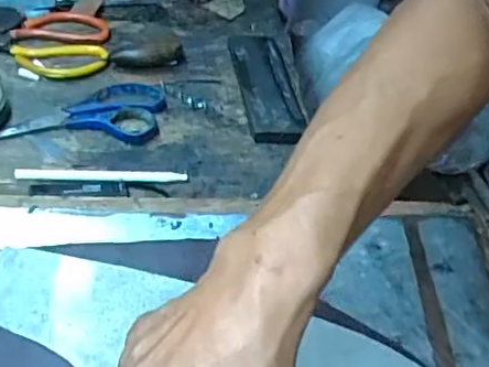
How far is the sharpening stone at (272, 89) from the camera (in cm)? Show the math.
Edge pixels: (253, 35), (283, 144)
True size ≈ 11.4 cm
Size in the image = √((283 - 253)² + (144 - 35)²) = 113 px
Focal length ≈ 620 px
Distance = focal length × true size / size in the image = 620 × 11.4 / 113 = 62.5 cm
